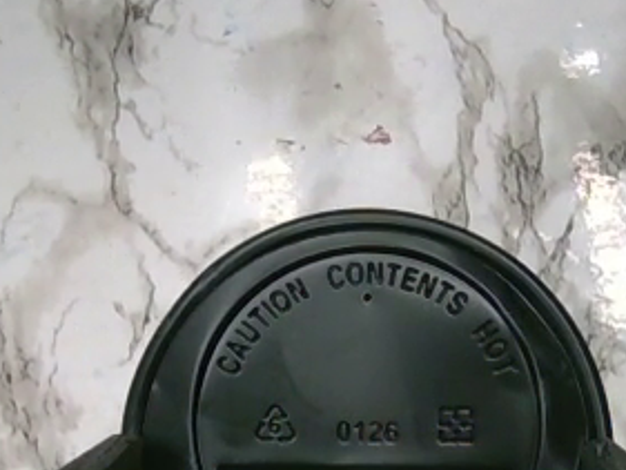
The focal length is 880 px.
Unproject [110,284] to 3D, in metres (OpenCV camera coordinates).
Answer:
(-0.067, 0.017, 0.298)

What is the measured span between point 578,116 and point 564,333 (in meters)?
0.16

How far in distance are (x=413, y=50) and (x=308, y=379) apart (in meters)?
0.18

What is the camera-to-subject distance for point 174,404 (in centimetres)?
14.9

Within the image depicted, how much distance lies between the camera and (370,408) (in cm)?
14.4

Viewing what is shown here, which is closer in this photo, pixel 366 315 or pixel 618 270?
pixel 366 315

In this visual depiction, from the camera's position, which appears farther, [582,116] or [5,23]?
[5,23]

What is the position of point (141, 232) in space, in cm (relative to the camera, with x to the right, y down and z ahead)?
(-5.7, 0.0, 30.2)

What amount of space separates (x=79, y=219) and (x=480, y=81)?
0.14m

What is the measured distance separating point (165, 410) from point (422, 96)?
0.18 metres

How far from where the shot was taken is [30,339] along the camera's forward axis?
29.7cm

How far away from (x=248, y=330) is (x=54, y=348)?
164mm

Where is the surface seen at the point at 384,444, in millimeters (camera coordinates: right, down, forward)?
(12, 35, 142)

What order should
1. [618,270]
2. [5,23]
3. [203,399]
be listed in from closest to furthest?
1. [203,399]
2. [618,270]
3. [5,23]

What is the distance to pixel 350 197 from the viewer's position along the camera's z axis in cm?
29.6

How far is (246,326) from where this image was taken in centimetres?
15.1

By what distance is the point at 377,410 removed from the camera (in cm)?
14.4

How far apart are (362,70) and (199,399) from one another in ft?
0.60

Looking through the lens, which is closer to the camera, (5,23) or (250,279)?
(250,279)

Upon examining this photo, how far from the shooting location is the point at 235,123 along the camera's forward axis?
307 millimetres

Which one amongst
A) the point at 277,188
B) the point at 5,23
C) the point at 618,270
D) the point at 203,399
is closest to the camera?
the point at 203,399

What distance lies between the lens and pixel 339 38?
1.019 ft

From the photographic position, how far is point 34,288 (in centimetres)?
30.2
